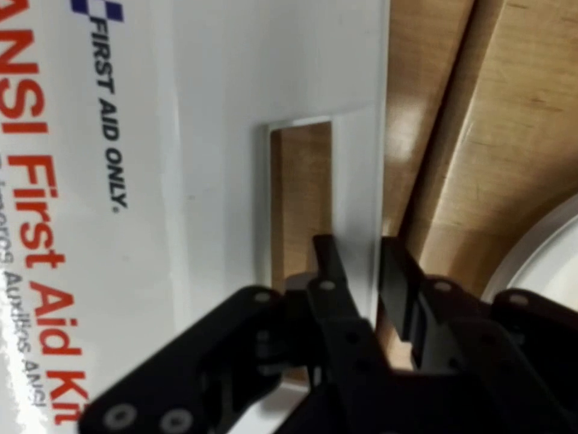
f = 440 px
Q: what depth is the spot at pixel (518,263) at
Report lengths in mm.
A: 168
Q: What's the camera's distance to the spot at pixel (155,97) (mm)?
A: 153
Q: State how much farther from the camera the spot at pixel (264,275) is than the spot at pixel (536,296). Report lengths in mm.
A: 48
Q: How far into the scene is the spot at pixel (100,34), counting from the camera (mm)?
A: 150
